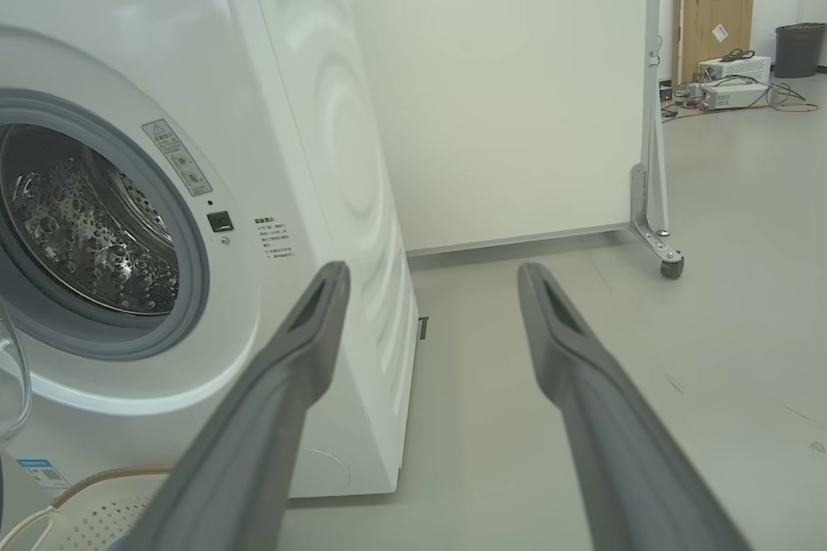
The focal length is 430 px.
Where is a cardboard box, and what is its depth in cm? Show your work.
Position in the image: (711, 9)
Edge pixels: (673, 23), (751, 25)
Apparent size = √((751 - 673)² + (25 - 23)²) = 78 px
Physical size ≈ 43.9 cm
Distance from the camera = focal length × physical size / apparent size = 430 × 43.9 / 78 = 242.0 cm
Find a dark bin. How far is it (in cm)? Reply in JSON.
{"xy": [798, 48], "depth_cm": 222.9}
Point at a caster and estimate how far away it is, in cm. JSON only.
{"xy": [671, 266], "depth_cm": 94.5}
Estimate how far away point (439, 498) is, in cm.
61.1
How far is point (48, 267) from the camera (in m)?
0.57
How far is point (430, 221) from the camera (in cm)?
109.6
